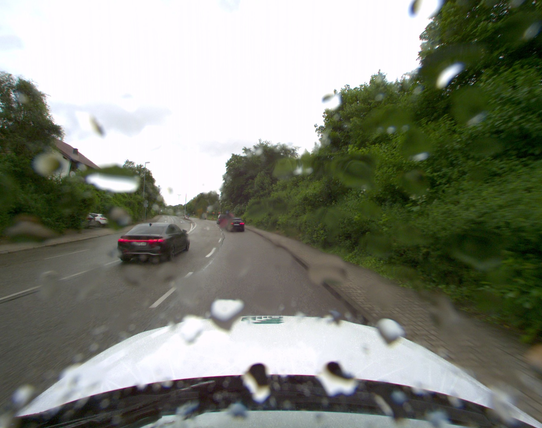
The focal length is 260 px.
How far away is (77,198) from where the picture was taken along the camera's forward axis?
1871 centimetres

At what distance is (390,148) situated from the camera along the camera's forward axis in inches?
333

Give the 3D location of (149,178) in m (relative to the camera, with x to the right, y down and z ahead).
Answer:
(-21.63, -6.27, 44.48)

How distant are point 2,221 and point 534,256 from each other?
67.7 feet

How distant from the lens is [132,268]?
25.3 feet

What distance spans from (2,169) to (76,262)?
11.1 m

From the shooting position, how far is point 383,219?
6.99m

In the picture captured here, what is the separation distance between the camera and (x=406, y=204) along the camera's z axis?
297 inches

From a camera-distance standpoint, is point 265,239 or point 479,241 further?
point 265,239

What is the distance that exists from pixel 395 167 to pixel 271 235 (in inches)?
510

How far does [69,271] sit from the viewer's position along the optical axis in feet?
24.0

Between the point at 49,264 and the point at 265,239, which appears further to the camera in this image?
the point at 265,239

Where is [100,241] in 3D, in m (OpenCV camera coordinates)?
(-5.25, 0.85, 7.63)

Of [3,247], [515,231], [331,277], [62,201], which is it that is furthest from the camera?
[62,201]

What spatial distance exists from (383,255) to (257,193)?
142ft

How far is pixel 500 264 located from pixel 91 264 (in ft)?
31.2

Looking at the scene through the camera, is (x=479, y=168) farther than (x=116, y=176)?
No

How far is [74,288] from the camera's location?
221 inches

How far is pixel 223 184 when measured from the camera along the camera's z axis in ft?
202

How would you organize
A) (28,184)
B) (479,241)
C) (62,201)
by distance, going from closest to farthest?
(479,241) → (28,184) → (62,201)

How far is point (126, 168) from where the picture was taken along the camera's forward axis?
43.2 m

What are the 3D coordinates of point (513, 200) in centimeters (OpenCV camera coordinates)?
(337, -18, 375)

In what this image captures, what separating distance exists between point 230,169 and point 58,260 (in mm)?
52418
